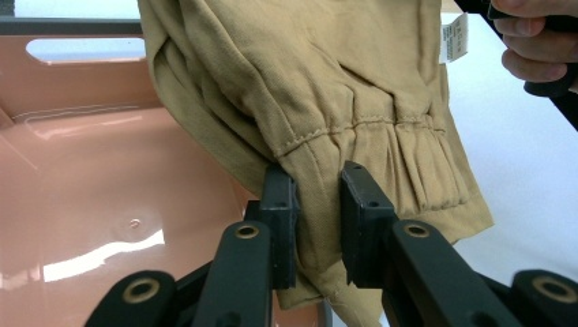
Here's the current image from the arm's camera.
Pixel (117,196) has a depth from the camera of 10 inches.
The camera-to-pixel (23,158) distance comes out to 9 inches.
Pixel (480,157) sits 17 inches from the camera.
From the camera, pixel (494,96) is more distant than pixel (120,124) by 10 inches.
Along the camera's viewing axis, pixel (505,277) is 13 inches out.
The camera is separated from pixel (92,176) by 10 inches.
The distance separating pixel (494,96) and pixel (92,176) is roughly 24 inches.
